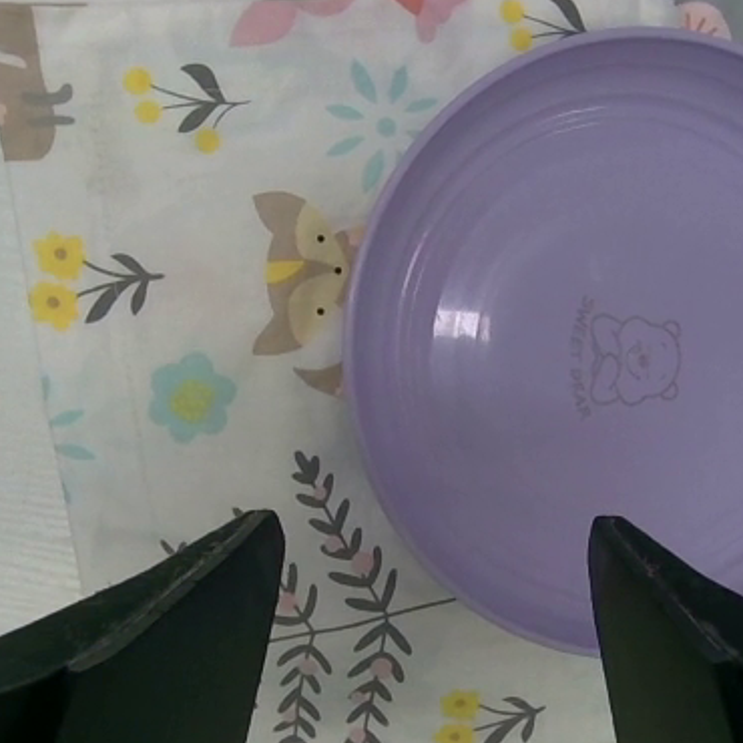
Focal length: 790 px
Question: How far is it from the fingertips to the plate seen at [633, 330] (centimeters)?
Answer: Around 14 centimeters.

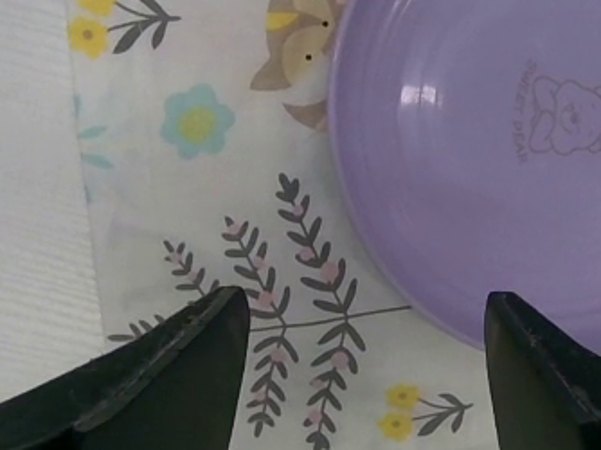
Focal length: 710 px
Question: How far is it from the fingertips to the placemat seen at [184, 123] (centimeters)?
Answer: Around 14 centimeters.

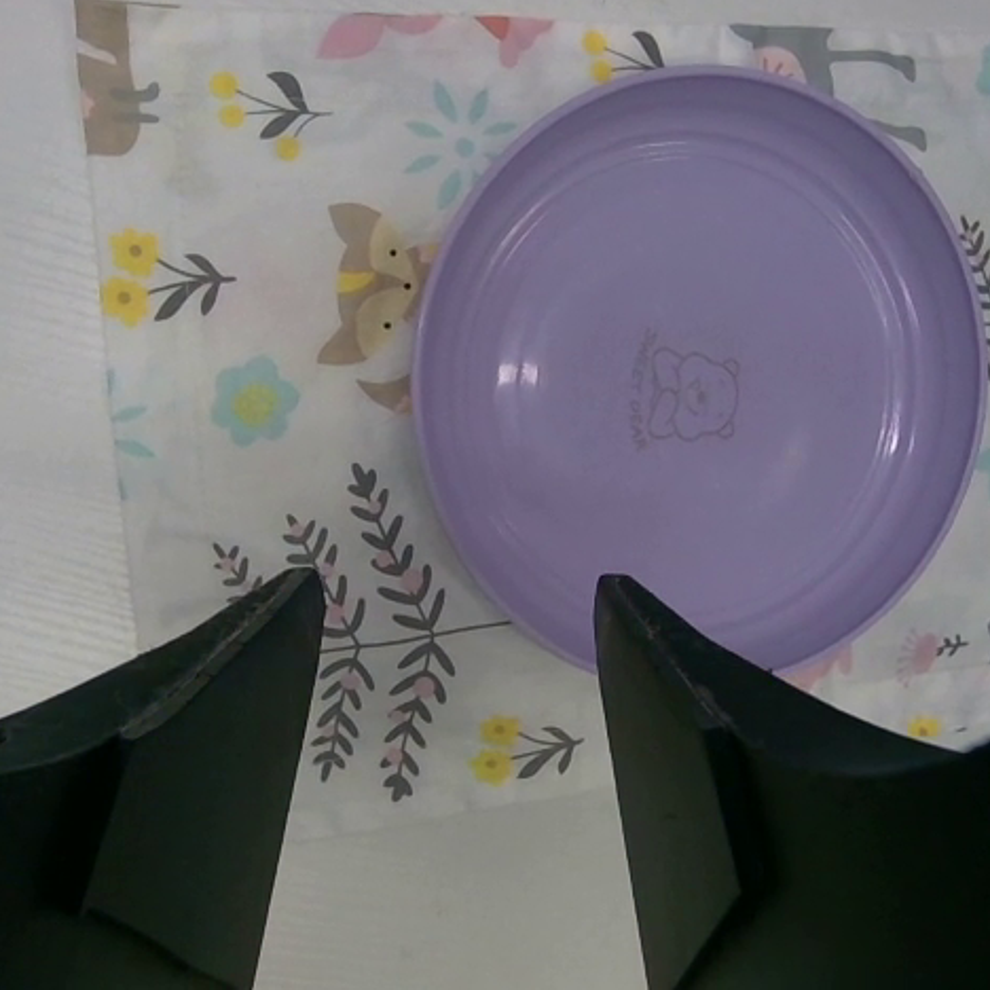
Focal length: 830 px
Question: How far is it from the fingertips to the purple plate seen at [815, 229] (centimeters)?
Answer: Around 21 centimeters.

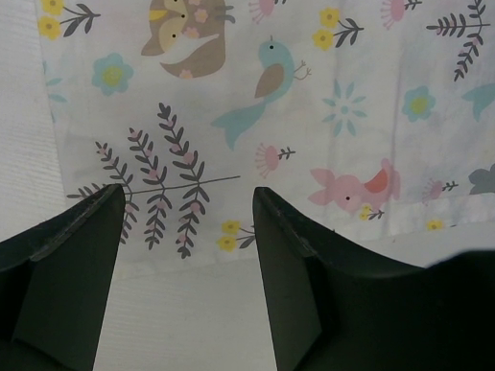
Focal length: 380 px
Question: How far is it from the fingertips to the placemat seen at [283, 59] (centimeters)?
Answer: Around 15 centimeters.

